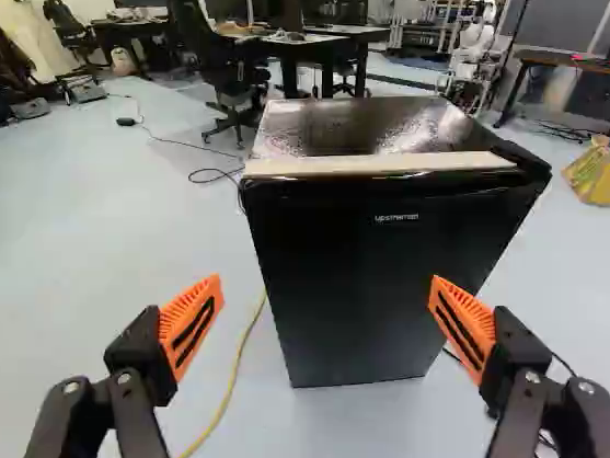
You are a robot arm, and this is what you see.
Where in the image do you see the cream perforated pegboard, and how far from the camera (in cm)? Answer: The camera can't see the cream perforated pegboard from here.
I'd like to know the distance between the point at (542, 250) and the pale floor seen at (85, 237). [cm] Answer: Around 250.5 centimetres.
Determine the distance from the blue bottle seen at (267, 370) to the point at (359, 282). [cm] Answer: I'd need a view that shows the blue bottle, and this one doesn't.
